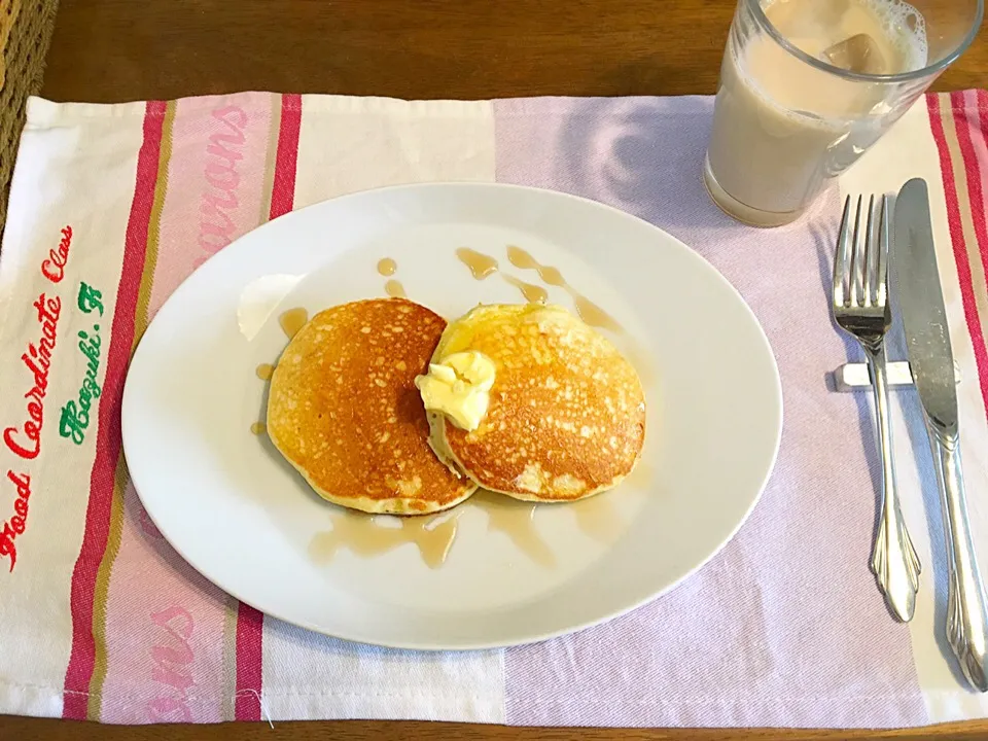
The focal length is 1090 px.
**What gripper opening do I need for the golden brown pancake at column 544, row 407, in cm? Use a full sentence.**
Side to side, the width of the golden brown pancake at column 544, row 407 is about 10.0cm.

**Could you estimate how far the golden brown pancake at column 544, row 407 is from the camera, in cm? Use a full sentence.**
Looking through the camera, the golden brown pancake at column 544, row 407 is about 48.6cm away.

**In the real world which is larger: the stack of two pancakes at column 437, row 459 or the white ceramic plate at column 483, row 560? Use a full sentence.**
The larger object between the stack of two pancakes at column 437, row 459 and the white ceramic plate at column 483, row 560 turns out to be the white ceramic plate.

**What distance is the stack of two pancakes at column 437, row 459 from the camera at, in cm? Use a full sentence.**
The distance from the camera to the stack of two pancakes at column 437, row 459 comes out to 49.0cm.

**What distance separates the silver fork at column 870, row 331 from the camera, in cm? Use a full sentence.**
The distance from the camera to the silver fork at column 870, row 331 is 54.3cm.

